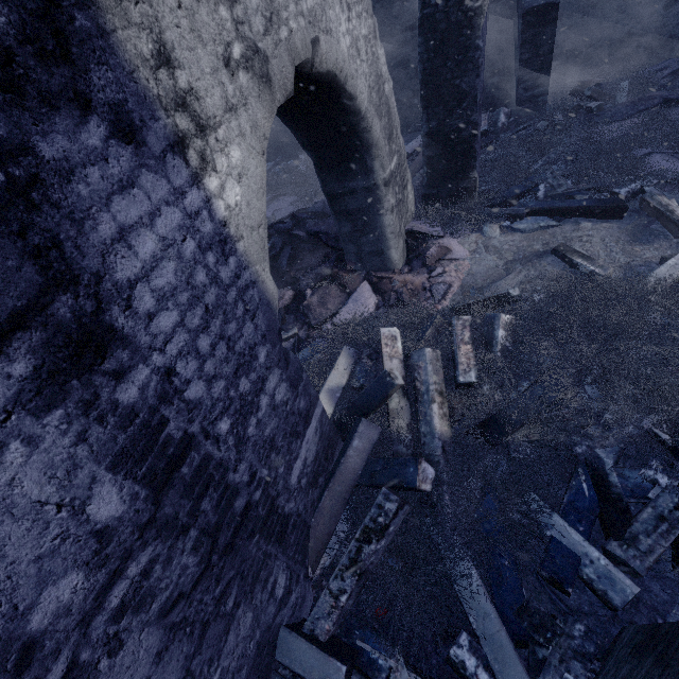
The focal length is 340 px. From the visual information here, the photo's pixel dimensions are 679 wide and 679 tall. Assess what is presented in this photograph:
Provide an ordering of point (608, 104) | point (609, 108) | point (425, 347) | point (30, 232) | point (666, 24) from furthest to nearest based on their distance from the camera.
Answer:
point (666, 24), point (608, 104), point (609, 108), point (425, 347), point (30, 232)

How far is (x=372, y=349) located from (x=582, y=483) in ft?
7.54

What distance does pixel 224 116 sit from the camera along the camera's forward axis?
175cm

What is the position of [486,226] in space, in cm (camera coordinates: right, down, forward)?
(226, -174, 523)

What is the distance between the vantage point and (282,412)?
2309 millimetres

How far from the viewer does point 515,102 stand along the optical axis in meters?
7.55

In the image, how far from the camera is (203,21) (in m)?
1.59

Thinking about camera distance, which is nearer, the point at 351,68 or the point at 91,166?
the point at 91,166

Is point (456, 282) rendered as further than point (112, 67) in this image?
Yes

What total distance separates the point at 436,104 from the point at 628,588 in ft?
19.9

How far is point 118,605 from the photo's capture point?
1347 mm

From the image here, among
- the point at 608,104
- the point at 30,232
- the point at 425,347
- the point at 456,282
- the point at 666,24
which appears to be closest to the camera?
the point at 30,232

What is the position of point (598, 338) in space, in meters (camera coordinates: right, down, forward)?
(2.51, -0.01, 3.29)

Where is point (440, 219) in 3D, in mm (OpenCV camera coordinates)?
(1640, -1949, 5496)

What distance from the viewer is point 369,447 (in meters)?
2.98

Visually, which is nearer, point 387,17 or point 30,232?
point 30,232

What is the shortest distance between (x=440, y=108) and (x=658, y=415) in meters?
4.97

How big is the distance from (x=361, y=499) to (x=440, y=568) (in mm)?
755

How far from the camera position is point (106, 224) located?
1217 millimetres

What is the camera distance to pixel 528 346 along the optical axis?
11.8 feet

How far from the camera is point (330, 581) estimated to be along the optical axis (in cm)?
249

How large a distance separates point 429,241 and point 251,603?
5100 millimetres

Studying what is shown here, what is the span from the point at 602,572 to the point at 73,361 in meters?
3.34
